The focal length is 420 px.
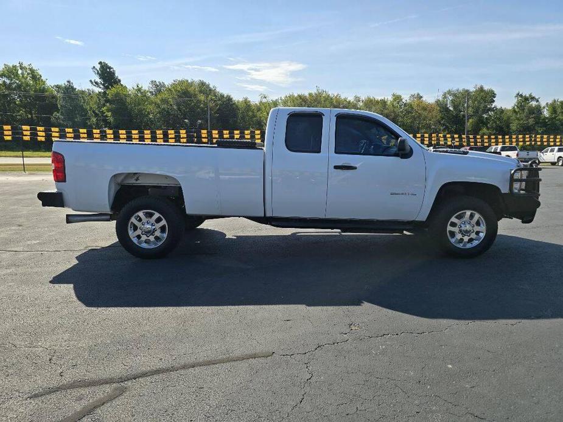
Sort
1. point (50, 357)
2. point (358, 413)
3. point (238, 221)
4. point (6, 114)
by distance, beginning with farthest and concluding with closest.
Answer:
point (6, 114), point (238, 221), point (50, 357), point (358, 413)

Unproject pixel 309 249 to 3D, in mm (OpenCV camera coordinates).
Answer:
(454, 617, 6785)

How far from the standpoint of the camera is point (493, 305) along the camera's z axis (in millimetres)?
4422

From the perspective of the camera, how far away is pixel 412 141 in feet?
19.6

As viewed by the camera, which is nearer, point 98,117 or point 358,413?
point 358,413

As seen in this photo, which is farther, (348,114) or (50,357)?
(348,114)

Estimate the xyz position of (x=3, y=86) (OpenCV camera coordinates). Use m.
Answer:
(-44.86, -20.17, 67.50)

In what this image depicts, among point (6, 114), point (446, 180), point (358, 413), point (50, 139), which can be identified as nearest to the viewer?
point (358, 413)

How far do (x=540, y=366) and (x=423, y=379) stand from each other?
981 mm

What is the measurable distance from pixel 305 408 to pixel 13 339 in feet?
8.72

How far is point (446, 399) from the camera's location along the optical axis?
2.82 meters

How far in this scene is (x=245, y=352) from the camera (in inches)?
135

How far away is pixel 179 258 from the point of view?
245 inches

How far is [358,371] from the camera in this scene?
10.3ft

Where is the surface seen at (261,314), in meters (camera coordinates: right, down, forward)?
(-0.20, 1.04, 4.18)

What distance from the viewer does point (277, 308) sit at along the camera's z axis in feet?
14.2

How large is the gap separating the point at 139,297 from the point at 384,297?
2724 mm

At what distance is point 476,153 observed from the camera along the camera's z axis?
688 centimetres

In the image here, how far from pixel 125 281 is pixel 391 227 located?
12.0 ft

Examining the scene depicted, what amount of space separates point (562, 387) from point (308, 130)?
4.19 m

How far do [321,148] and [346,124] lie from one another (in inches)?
20.4

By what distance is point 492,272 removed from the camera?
5566 mm
